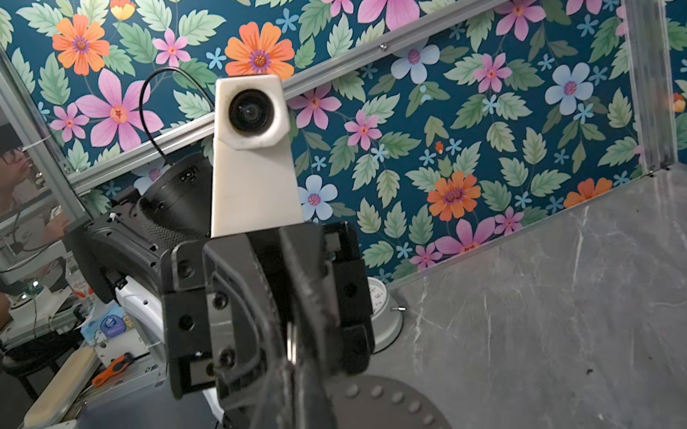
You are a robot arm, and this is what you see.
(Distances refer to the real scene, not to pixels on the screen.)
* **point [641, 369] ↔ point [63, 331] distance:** 129 cm
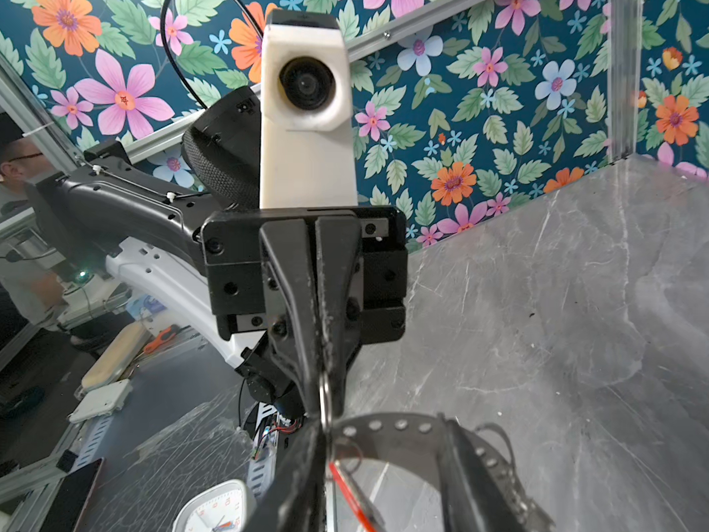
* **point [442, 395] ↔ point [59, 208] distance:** 47 cm
